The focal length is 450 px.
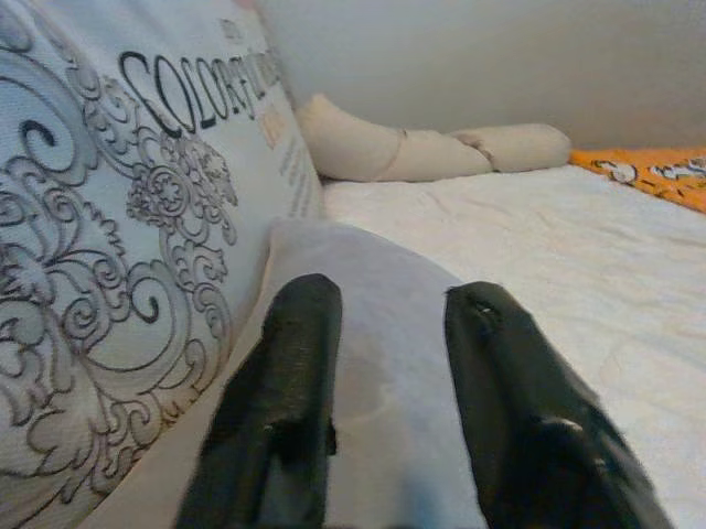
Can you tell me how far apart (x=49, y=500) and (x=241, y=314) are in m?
0.152

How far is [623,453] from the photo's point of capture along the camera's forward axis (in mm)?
63

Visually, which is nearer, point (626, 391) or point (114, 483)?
point (114, 483)

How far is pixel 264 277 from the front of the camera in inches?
13.21

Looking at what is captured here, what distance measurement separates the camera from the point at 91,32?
23.2 cm

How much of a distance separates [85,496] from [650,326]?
0.567 meters

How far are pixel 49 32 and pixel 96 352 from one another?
14.6 centimetres

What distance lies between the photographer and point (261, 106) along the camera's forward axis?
562 mm

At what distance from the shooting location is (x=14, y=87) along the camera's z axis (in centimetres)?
16.8

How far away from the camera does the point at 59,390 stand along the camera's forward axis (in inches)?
5.75

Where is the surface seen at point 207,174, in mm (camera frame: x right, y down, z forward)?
(-104, -64, 311)

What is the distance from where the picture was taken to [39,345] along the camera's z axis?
0.143 m

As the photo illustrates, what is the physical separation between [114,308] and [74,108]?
0.093 meters

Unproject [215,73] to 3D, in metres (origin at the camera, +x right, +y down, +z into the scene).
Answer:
(-0.132, -0.180, 0.415)

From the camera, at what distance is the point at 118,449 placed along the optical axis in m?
0.164

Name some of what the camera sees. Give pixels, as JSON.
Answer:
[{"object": "pillow", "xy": [386, 277]}]

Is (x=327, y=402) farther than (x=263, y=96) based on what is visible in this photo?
No

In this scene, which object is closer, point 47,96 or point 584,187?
point 47,96
